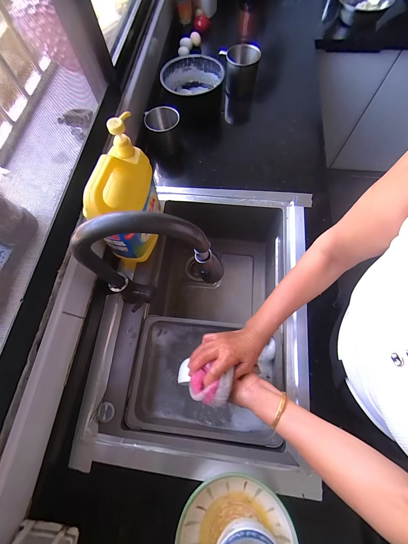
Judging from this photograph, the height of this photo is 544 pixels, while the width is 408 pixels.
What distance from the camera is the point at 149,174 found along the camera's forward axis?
49.6 cm

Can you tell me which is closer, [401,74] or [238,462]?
[238,462]

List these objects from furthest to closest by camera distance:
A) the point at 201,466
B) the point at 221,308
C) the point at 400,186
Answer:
the point at 221,308
the point at 201,466
the point at 400,186

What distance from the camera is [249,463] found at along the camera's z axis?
0.470 m

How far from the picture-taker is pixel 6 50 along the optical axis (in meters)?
0.661

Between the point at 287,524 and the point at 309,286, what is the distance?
429mm

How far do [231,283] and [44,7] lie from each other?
895 millimetres

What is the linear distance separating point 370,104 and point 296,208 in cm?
107.3

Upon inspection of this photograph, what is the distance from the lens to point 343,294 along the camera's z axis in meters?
0.565

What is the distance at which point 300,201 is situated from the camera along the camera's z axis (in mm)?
682

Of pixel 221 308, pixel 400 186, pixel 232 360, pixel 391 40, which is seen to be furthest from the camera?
pixel 391 40

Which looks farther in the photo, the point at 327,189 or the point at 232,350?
the point at 327,189

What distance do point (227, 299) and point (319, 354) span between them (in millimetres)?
348

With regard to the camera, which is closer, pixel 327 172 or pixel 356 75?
pixel 356 75

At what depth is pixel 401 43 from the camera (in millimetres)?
1021

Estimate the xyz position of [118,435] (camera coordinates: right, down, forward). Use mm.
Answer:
(-183, 349, 495)

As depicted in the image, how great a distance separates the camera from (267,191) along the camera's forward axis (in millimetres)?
707

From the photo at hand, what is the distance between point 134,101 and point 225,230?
1.576 feet

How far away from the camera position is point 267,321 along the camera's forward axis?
442 mm

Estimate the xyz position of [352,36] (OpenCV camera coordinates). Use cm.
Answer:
(61.2, -96.8, 95.4)

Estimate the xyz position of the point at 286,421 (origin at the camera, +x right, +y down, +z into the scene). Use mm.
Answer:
(127, 230, 357)

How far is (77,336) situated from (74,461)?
249mm

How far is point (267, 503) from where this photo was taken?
429 mm
